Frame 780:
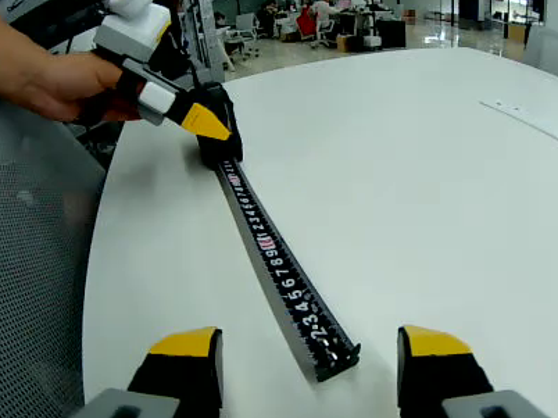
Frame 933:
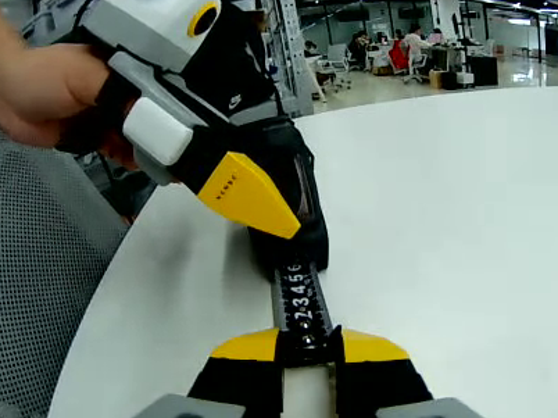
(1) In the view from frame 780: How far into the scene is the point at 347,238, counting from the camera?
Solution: About 21.4 centimeters
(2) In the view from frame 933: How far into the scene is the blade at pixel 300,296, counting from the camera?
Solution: About 14.5 centimeters
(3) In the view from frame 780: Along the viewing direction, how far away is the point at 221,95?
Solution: About 29.5 centimeters
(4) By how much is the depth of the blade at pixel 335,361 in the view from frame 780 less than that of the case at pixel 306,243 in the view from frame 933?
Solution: 3.4 centimeters
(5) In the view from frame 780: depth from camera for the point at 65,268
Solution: About 23.0 centimeters
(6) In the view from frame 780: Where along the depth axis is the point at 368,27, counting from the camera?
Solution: About 387.7 centimeters
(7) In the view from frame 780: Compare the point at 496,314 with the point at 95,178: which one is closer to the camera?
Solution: The point at 496,314
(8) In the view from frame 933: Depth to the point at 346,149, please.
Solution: About 34.3 centimeters
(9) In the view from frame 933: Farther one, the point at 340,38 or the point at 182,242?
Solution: The point at 340,38
